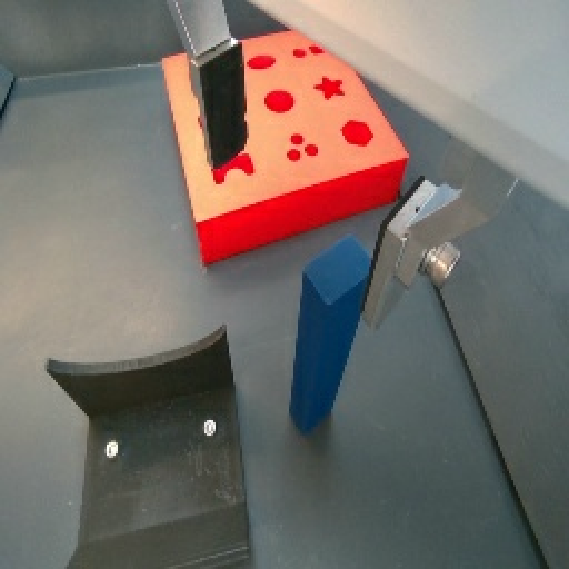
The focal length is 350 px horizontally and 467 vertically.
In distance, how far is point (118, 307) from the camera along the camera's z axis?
0.336 m

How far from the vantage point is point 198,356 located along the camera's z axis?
0.829 ft

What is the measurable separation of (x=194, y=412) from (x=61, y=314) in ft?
0.520

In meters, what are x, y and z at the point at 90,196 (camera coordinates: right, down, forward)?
(-0.219, -0.077, 0.401)

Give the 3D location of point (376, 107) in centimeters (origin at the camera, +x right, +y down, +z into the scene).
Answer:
(11.5, -15.5, 40.3)

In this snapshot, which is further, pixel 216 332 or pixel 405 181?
pixel 405 181

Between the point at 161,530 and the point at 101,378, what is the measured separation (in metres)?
0.091

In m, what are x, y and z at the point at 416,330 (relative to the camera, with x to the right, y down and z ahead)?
(0.133, 0.033, 0.332)

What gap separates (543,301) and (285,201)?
228 mm

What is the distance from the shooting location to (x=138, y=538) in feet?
0.783

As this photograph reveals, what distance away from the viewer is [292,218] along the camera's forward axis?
363 millimetres

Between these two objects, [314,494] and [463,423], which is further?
[463,423]

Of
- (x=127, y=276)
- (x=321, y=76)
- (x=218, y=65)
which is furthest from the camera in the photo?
(x=321, y=76)

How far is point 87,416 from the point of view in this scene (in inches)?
11.33

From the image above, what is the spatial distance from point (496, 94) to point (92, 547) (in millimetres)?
292

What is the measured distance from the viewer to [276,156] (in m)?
0.361

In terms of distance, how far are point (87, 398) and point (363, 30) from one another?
0.268 meters

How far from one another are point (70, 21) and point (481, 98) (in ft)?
1.932

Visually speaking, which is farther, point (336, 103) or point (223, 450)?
point (336, 103)

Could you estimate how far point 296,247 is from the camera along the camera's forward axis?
0.373 m

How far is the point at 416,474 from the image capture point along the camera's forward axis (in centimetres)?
27.4

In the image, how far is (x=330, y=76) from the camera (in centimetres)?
43.1

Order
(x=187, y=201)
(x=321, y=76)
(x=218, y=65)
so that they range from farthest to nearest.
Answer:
(x=321, y=76)
(x=187, y=201)
(x=218, y=65)
